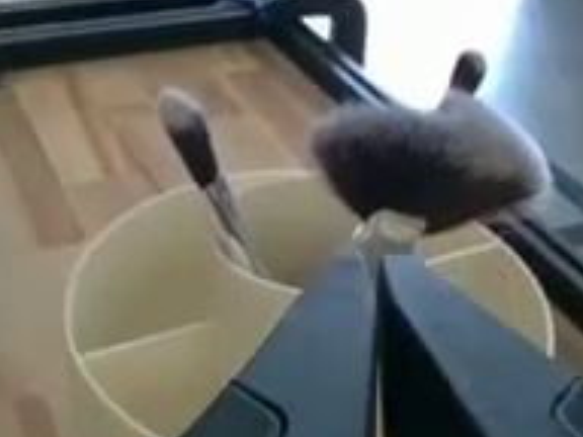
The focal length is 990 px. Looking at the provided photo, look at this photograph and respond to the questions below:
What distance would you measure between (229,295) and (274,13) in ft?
1.42

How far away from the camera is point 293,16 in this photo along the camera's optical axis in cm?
67.8

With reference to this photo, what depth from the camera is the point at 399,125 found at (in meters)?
0.26

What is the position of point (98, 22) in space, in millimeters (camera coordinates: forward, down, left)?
(665, -134, 131)

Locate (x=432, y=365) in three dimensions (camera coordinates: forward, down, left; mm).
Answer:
(82, 12, -12)

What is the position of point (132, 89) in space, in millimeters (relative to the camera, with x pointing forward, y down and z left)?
(614, -82, 99)

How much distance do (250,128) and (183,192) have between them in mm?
240

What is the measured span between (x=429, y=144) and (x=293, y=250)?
70 millimetres

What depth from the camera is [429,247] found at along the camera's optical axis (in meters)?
0.34

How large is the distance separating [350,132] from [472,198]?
0.04 m

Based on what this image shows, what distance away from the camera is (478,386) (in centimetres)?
7.6

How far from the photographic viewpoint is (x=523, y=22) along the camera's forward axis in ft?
9.35

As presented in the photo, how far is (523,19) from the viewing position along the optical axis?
112.20 inches

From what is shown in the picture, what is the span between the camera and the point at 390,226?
0.27 metres

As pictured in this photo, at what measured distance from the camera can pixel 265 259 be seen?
308 millimetres

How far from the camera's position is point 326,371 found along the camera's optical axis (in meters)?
0.08
